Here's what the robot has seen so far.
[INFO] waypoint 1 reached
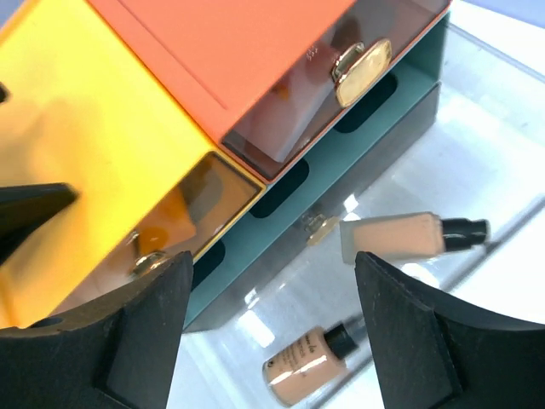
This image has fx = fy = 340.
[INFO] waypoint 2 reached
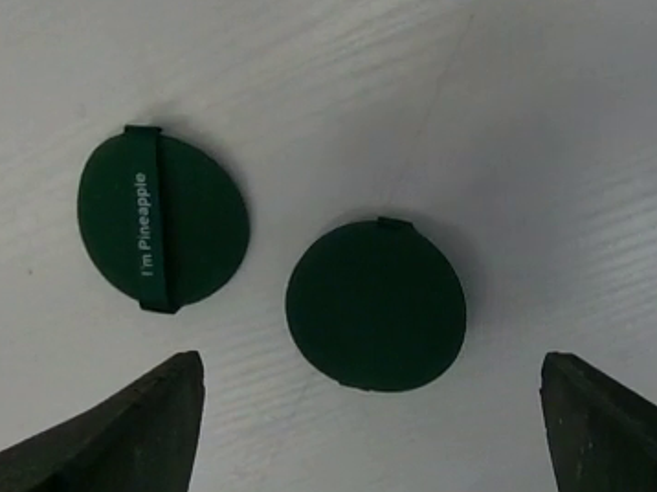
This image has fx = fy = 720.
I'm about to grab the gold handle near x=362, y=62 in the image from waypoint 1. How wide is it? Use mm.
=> ~38 mm.
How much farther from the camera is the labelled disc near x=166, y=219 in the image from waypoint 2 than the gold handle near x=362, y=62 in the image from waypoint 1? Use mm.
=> 32 mm.
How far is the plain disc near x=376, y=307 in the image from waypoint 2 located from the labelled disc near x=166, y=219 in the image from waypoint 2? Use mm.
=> ~64 mm.
